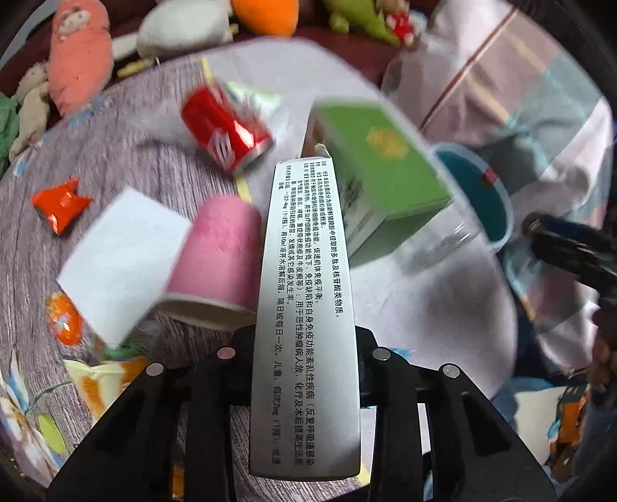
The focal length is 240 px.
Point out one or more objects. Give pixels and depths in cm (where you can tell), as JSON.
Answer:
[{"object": "red can", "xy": [228, 131], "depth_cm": 17.8}, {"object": "red wrapper", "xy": [58, 205]}, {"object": "orange sweet", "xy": [64, 317]}, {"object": "green box", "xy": [382, 170], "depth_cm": 11.8}, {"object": "pink paper cup", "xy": [216, 263], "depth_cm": 13.1}, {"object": "long white medicine box", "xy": [305, 309], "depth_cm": 7.9}]

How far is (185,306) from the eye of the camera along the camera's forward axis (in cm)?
14.2

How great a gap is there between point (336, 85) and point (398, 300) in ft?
1.06

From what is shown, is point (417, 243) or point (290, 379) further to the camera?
point (417, 243)

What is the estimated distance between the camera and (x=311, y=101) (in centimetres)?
28.0

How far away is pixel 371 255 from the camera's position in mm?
171

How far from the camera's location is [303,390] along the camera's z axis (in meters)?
0.06

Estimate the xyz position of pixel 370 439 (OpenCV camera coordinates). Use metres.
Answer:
(0.056, 0.156, 0.145)

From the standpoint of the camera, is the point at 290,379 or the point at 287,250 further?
the point at 287,250

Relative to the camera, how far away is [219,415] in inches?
1.97

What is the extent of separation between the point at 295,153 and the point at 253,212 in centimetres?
11.0

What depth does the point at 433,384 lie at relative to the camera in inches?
2.51

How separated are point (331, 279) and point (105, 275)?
0.18 m

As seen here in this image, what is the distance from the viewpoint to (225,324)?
0.16m

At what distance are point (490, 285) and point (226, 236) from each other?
282 mm

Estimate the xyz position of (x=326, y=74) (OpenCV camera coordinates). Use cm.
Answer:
(4.2, -29.9, 31.9)

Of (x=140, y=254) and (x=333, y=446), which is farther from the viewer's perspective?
(x=140, y=254)

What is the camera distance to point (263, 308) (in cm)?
8.2
